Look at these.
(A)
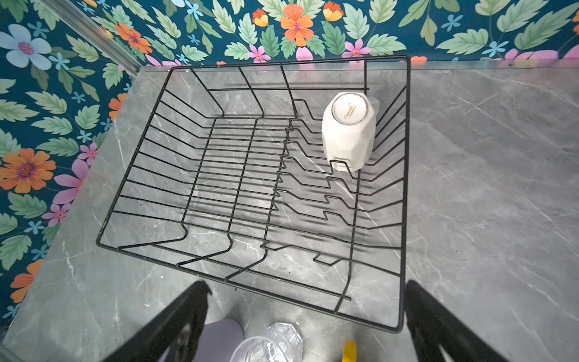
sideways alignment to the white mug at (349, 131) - Right by 0.061 m.
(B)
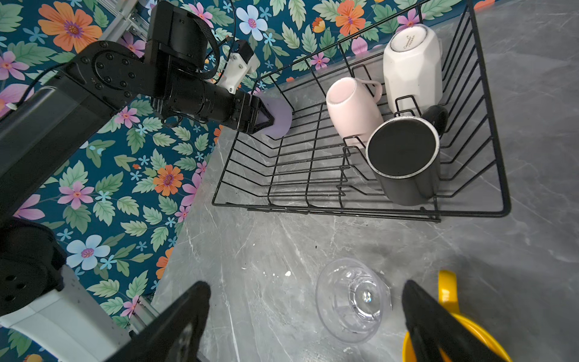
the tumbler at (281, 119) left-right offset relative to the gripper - Left by 0.044 m.
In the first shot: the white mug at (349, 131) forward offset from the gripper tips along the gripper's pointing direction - 0.190 m.
